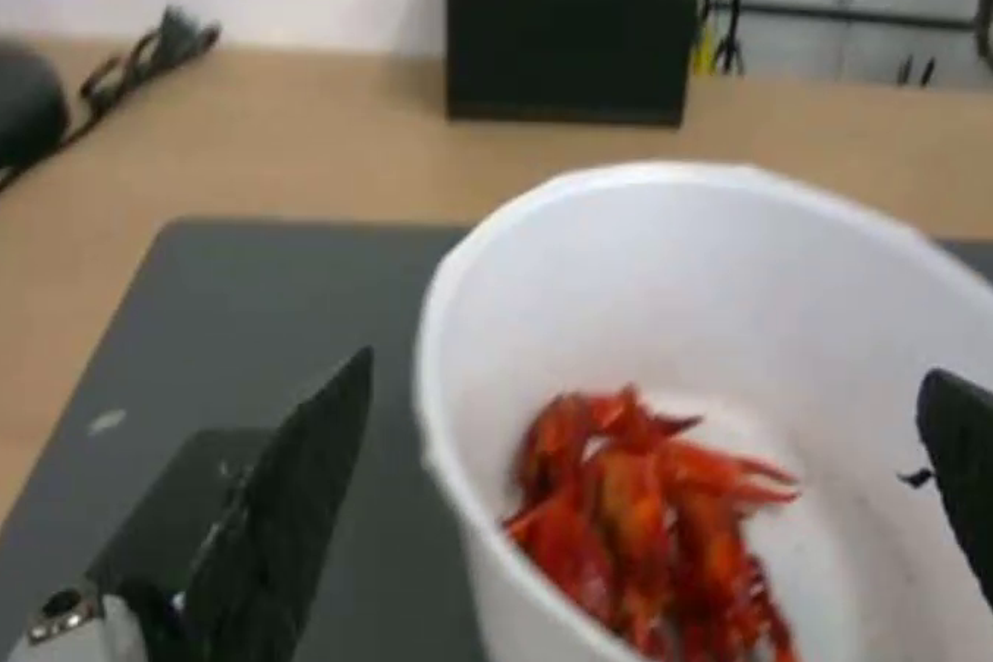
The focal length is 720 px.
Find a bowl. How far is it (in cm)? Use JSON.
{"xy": [766, 306], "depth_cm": 34.4}
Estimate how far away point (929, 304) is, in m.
0.303
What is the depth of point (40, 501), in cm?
30.3
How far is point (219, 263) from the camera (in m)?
0.425
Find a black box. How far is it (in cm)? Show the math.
Location: (571, 27)
Endpoints: (446, 16), (693, 26)
Span in the image = √((693 − 446)² + (26 − 16)²) = 247 px
True span ≈ 19.8 cm
Distance from the camera = focal length × true span ÷ span in the image = 720 × 19.8 ÷ 247 = 57.7 cm
